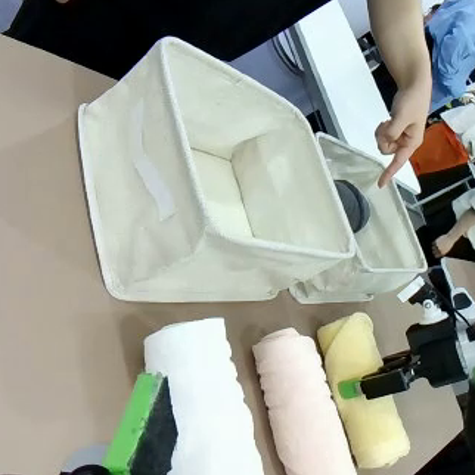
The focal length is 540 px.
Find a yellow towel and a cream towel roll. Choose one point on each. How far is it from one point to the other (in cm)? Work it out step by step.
Yellow towel: at (375, 430), depth ≈ 67.5 cm
Cream towel roll: at (311, 447), depth ≈ 53.8 cm
Gap across the image ≈ 9.0 cm
Depth gap = 67.5 − 53.8 = 13.7 cm
Distance = √(gap across the image² + depth gap²) = √(9.0² + 13.7²) = 16.4 cm
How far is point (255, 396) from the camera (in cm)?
57.9
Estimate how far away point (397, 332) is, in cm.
100.9
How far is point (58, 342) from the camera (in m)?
0.393
